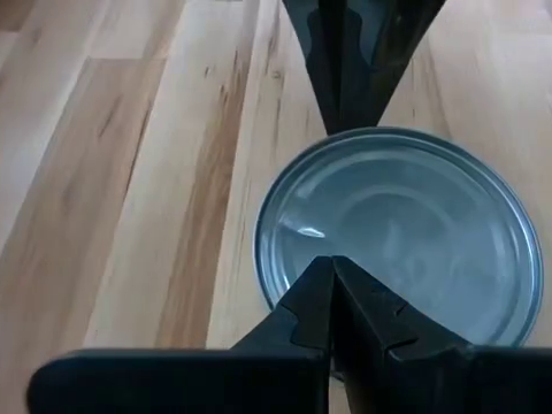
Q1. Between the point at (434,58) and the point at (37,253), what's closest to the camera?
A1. The point at (37,253).

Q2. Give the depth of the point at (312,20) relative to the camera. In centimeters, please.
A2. About 11.8cm.

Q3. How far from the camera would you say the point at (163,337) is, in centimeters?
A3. About 12.6cm.

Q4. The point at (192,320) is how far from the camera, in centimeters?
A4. About 12.8cm.

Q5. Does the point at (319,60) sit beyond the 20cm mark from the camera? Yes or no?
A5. No.

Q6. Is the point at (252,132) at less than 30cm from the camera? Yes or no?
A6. Yes.

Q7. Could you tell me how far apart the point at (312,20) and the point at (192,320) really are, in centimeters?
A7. About 10.6cm.

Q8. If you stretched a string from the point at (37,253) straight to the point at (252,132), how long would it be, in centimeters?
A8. About 9.3cm.

